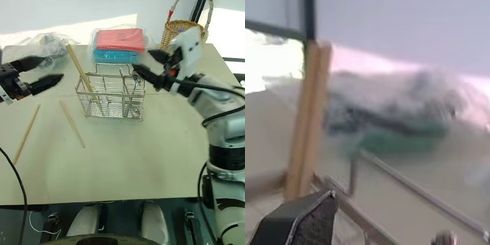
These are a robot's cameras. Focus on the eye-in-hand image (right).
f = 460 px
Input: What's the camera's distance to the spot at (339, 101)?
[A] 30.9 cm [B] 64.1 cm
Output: B
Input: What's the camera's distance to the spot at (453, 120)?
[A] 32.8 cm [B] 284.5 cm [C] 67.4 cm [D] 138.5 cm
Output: C
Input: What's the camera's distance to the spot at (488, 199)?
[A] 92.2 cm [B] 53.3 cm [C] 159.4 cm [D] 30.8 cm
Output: B
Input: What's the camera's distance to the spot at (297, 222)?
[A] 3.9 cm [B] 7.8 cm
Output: B
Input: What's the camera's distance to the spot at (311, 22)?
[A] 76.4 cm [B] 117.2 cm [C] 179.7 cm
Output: B
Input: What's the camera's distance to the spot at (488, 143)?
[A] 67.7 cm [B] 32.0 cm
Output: A
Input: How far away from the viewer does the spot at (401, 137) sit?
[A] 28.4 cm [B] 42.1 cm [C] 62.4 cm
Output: C
